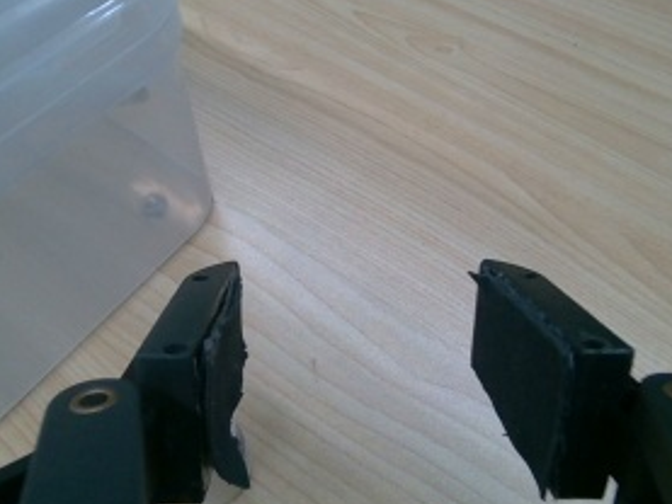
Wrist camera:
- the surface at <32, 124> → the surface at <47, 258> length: 49 millimeters
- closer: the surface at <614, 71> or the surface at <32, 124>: the surface at <32, 124>
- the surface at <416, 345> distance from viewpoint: 211 millimeters
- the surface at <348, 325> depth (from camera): 215 millimeters
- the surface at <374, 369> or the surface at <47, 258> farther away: the surface at <374, 369>
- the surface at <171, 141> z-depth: 188 millimeters
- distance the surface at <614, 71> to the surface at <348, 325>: 218 millimeters
